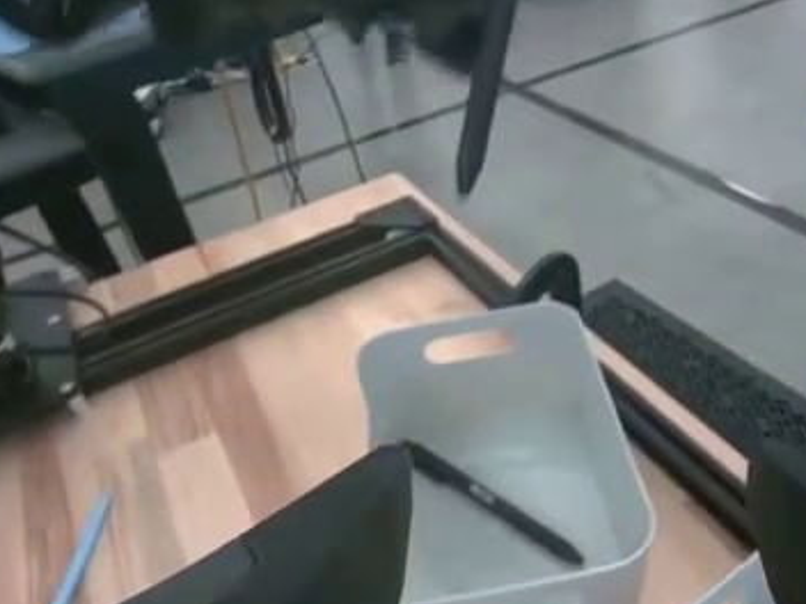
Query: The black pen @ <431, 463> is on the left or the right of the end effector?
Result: Left.
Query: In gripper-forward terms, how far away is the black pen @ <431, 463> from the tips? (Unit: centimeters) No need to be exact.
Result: Roughly 31cm.
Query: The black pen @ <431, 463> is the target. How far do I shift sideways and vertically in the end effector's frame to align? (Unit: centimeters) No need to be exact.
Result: Left by 6cm and down by 18cm.
